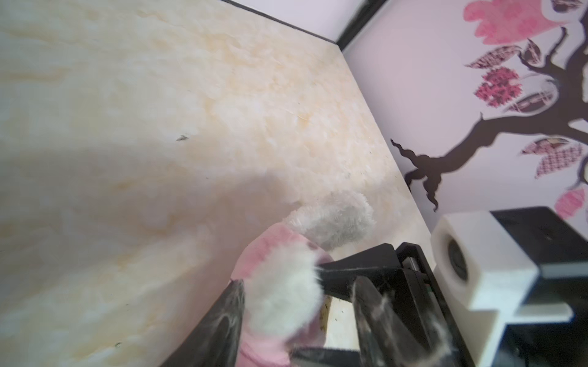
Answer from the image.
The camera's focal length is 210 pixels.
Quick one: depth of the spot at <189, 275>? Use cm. Close to 22.3 cm.
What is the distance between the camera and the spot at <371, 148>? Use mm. That's 577 mm.
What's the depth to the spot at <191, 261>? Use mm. The camera is 229 mm from the spot at <191, 261>.
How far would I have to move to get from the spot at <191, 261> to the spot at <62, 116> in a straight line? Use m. My estimate is 0.191 m.
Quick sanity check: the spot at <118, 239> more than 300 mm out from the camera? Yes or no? no
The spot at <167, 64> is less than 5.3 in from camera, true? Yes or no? no
